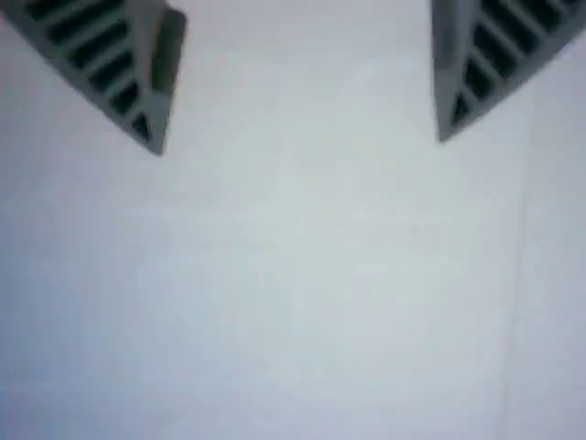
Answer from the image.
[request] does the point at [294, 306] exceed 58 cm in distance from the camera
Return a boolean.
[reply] false
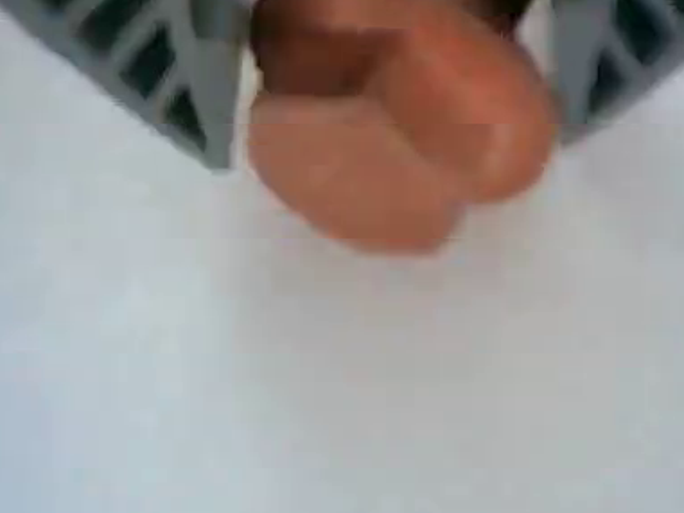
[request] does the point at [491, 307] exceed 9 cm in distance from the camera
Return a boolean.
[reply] true
